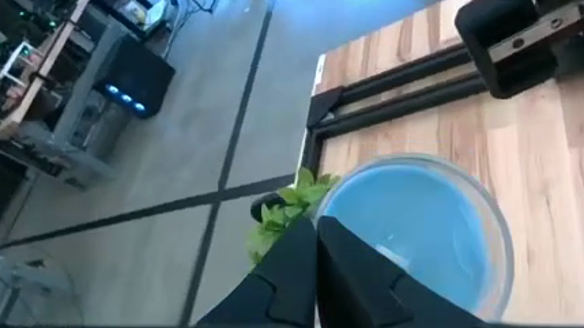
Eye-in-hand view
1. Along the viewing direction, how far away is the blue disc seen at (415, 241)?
13.1 cm.
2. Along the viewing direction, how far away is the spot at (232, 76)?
324.1 cm.
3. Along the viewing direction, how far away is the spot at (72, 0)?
393.6 cm.
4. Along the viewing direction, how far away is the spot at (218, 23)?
391.7 cm.
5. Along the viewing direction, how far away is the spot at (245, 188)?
242.7 cm.
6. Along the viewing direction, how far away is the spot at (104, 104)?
410.8 cm.
